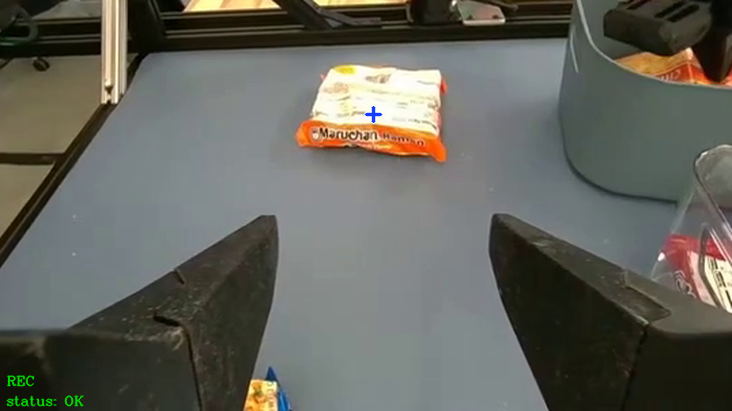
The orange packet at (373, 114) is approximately 11.5 cm in width.
